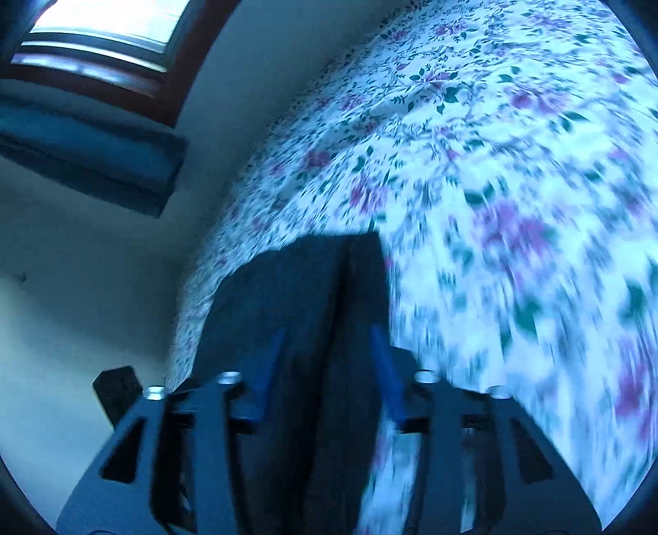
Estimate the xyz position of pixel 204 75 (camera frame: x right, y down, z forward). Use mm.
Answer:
(-285, -449, 403)

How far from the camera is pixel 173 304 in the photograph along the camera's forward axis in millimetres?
1127

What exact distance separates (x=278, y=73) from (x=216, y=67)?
0.146 meters

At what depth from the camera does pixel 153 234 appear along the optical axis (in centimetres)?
98.3

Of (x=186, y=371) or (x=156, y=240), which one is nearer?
(x=186, y=371)

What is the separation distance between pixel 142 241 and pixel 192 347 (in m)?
0.909

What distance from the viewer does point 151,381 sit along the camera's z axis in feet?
3.177

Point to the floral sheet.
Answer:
[514, 185]

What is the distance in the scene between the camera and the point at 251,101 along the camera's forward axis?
48.1 cm

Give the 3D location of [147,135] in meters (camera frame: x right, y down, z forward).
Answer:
(-0.512, -0.385, 0.506)

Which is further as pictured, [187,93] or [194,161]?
[194,161]

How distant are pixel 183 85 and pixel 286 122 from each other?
315 millimetres

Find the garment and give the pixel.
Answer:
(296, 296)

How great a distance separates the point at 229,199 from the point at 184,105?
29.6cm

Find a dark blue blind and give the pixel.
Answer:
[91, 152]

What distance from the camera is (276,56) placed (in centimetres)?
37.9

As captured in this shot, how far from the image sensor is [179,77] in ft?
1.286

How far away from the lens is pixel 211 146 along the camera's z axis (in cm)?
60.0

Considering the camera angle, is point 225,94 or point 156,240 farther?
point 156,240

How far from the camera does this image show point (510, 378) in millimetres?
82
